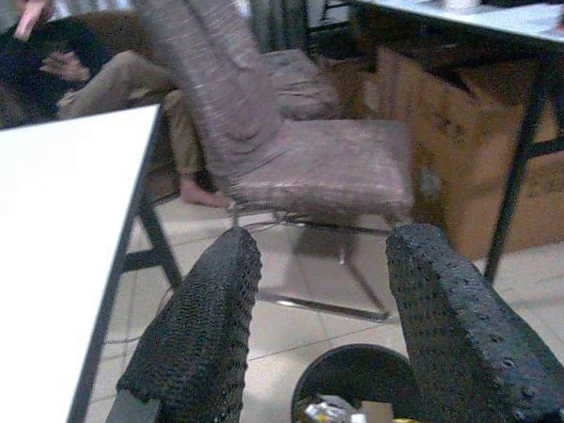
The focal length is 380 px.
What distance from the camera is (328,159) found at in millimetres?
931

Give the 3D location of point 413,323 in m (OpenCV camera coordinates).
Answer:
(0.030, 0.025, 0.085)

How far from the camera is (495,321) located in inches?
2.40

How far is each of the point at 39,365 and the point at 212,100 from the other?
0.720m

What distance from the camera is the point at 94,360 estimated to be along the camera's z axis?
24.7 cm

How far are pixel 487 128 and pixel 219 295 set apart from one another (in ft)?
3.171

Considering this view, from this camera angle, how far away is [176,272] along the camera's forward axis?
2.213ft

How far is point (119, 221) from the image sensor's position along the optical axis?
0.352 m

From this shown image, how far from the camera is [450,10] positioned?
902 mm

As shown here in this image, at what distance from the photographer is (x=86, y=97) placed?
130.9cm

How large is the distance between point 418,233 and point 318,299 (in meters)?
1.049

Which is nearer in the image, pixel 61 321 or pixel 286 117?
pixel 61 321

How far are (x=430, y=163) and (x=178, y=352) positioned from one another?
117.5cm

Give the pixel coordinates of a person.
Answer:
(71, 66)

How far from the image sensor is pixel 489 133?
88.3cm

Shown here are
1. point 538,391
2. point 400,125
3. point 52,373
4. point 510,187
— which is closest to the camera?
point 538,391

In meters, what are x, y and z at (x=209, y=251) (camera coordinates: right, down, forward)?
(-0.017, 0.009, 0.088)

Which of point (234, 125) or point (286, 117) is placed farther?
point (286, 117)
